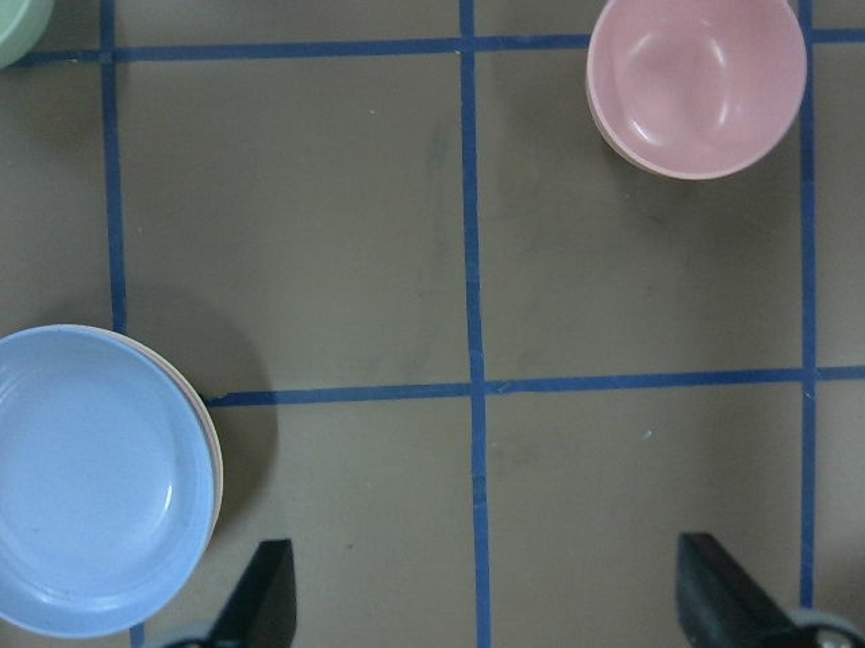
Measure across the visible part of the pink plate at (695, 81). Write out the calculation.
Physical span ≈ 13.6 cm
Opposite edges: (587, 89), (803, 89)
Apparent span = 803 - 587 = 216 px
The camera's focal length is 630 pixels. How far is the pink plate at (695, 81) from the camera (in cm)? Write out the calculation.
Distance from the camera = focal length · physical span / apparent span = 630 · 13.6 / 216 = 39.7 cm
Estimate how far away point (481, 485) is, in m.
0.463
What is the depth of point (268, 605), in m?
0.122
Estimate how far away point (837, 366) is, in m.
0.460
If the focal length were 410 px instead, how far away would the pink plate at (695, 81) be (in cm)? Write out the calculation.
Distance from the camera = focal length · physical span / apparent span = 410 · 13.6 / 216 = 25.8 cm
